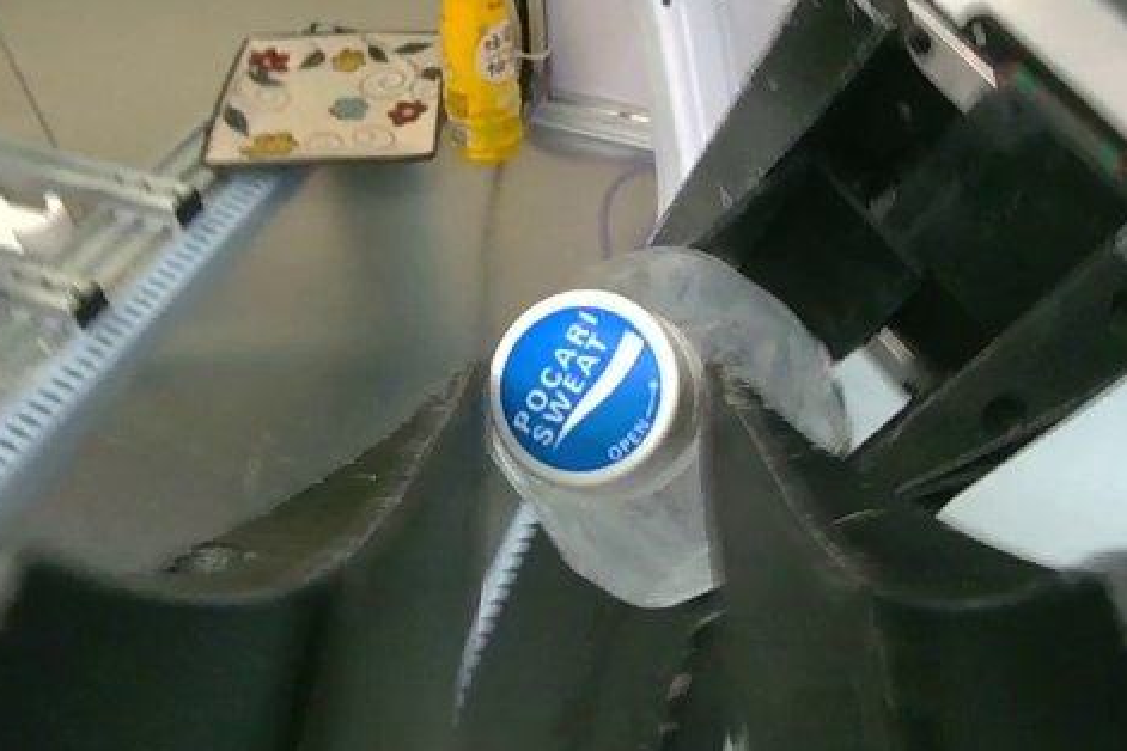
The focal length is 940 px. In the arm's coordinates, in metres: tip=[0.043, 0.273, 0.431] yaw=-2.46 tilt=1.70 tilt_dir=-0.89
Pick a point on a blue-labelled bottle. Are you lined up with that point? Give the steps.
Blue-labelled bottle: pixel (599, 407)
Going straight down, the gripper lands: below the image
Offset right in the image ≈ 0.000 m
Offset up in the image ≈ -0.013 m (measured in the arm's xy plane; from this camera angle, the point appears above the landing spot)
Image right, in the arm's axes = (cos(yaw), sin(yaw)) = (cos(-2.46), sin(-2.46)) = (-0.777, -0.630)
Image up, in the arm's axes = (-sin(yaw), cos(yaw)) = (0.630, -0.777)
Move = offset right × image right + offset up × image up = 0.000 × (-0.777, -0.630) + (-0.013) × (0.630, -0.777) = (-0.008, 0.010) m
New position = tip + move = (0.043, 0.273) + (-0.008, 0.010) = (0.035, 0.283) m
Length of the move = √((-0.008)² + 0.010²) = 0.013 m
Lined up (within 0.02 m)? 0.013 < 0.02, so yes
